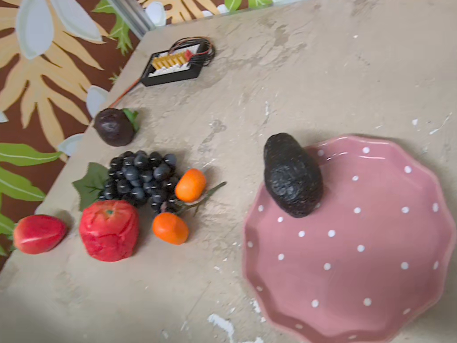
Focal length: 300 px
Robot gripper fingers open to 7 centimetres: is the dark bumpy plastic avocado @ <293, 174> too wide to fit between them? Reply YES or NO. NO
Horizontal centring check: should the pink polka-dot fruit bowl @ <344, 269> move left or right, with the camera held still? left
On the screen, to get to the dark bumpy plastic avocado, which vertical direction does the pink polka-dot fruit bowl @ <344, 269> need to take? up
